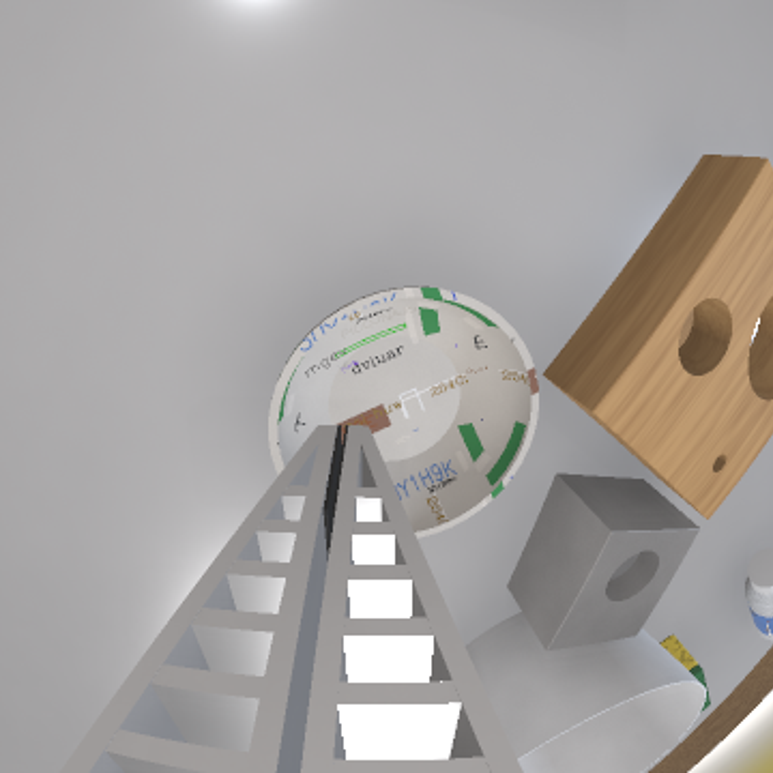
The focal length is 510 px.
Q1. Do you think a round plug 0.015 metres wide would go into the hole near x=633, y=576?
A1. yes

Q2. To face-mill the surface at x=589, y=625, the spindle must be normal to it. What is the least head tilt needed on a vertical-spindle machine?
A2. 0°

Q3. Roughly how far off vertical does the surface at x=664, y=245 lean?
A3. 0°

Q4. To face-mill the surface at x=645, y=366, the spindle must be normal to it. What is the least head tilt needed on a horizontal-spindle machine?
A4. 89°

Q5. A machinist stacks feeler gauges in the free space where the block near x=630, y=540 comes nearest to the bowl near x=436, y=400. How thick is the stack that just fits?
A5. 0.039 metres

